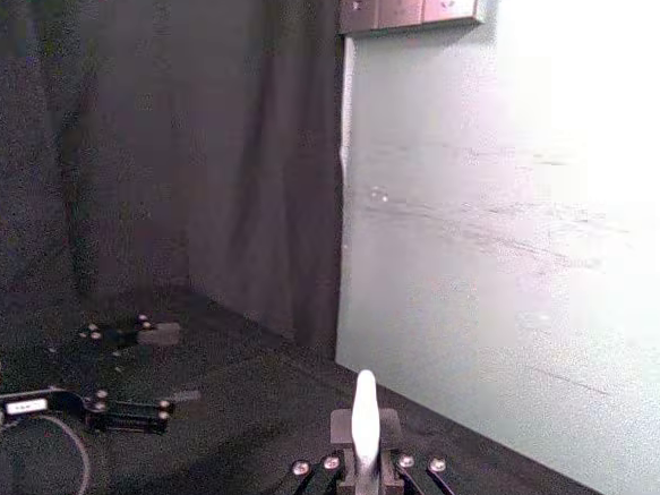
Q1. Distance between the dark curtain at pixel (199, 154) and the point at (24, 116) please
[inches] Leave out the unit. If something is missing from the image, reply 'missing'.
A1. 10.5

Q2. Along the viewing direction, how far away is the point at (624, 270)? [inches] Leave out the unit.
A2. 24.5

